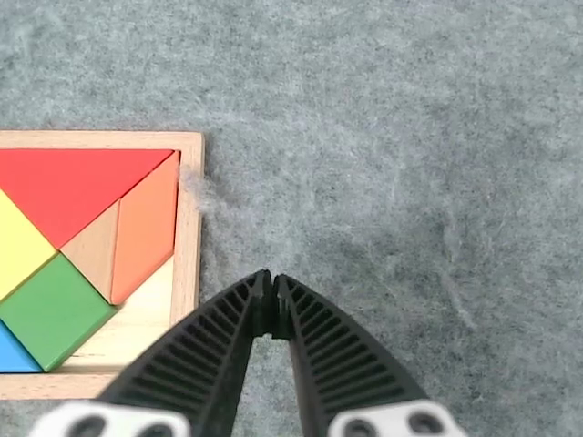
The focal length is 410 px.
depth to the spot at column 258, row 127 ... 21.8cm
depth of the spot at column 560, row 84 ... 22.6cm
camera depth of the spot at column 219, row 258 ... 19.9cm
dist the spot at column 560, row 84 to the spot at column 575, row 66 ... 1.5cm
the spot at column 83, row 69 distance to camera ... 22.7cm
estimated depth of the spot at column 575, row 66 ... 22.9cm
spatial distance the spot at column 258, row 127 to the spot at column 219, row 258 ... 7.2cm
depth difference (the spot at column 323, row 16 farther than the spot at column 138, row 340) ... 4.8cm
